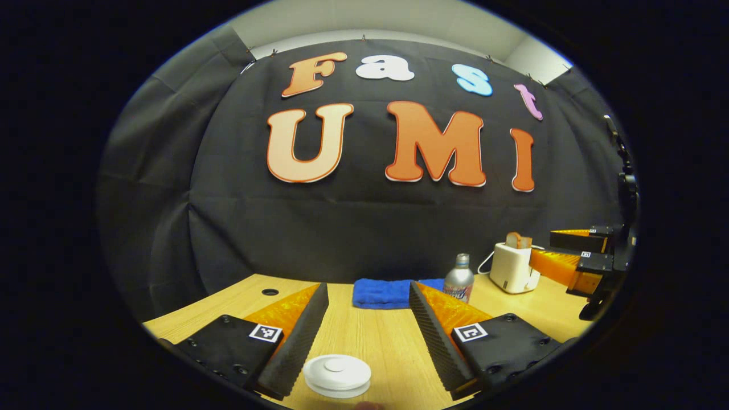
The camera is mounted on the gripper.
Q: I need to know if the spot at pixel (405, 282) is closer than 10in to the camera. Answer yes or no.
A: No.
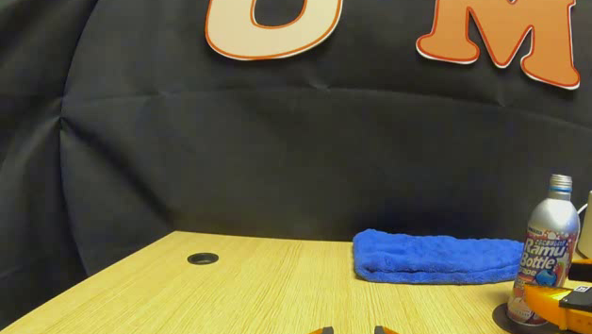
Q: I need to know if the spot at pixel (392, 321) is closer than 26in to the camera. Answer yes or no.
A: Yes.
